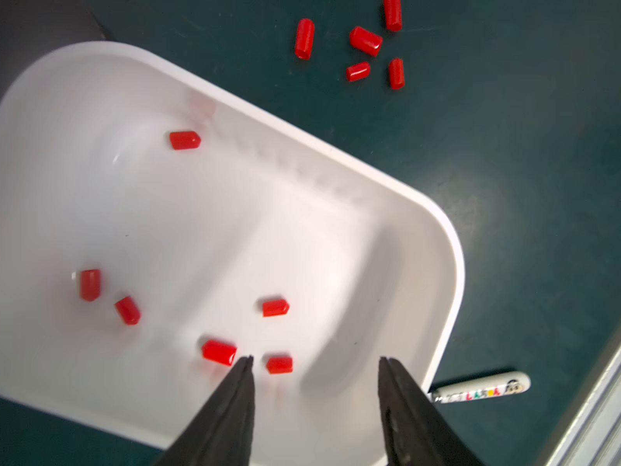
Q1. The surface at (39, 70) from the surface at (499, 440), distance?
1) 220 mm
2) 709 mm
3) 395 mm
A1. 3

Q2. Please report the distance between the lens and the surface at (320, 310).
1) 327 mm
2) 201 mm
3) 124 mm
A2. 2

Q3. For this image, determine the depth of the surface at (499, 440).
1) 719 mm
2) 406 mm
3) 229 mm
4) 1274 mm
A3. 3

